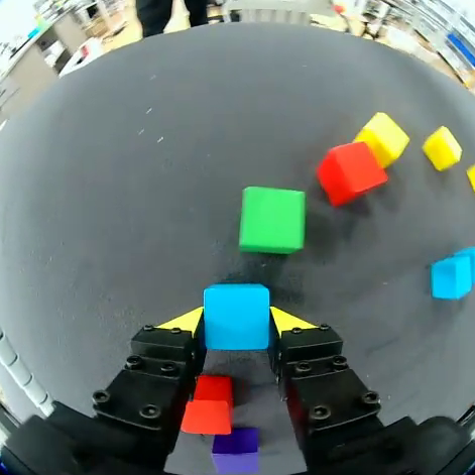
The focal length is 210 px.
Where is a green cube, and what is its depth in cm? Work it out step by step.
Position in the image: (272, 219)
Endpoints: (241, 218), (304, 223)
Span in the image = √((304 - 241)² + (223 - 218)²) = 63 px
Physical span ≈ 3.0 cm
Depth = focal length · physical span / span in the image = 210 · 3.0 / 63 = 10.0 cm
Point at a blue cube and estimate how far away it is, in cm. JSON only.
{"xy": [236, 316], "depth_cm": 8.5}
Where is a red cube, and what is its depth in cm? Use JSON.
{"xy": [209, 403], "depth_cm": 8.3}
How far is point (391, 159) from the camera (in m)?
0.118
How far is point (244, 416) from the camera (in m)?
0.106
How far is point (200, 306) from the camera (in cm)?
12.1
